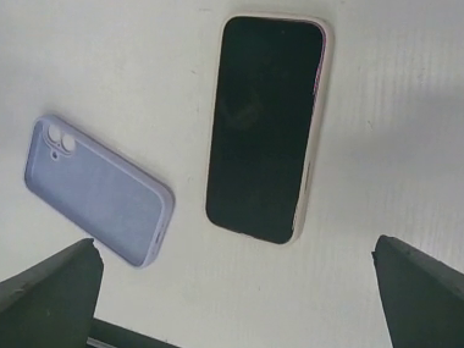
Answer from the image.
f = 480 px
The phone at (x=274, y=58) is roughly 3 in across.
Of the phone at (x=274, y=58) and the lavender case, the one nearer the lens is the phone.
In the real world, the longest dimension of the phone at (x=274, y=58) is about 6 in.
